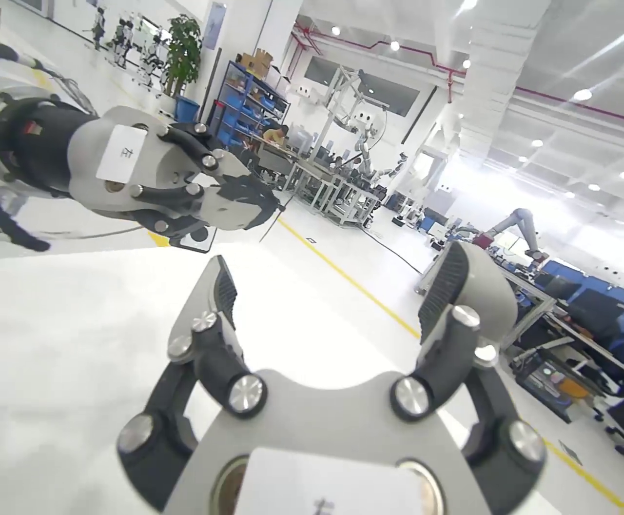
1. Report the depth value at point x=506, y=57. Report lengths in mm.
3175 mm.
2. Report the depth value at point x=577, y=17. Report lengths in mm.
2719 mm.
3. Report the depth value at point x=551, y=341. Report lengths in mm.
2435 mm.
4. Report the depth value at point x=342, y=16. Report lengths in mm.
4983 mm.
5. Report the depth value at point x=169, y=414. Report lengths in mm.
63 mm.
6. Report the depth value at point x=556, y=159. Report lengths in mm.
4744 mm.
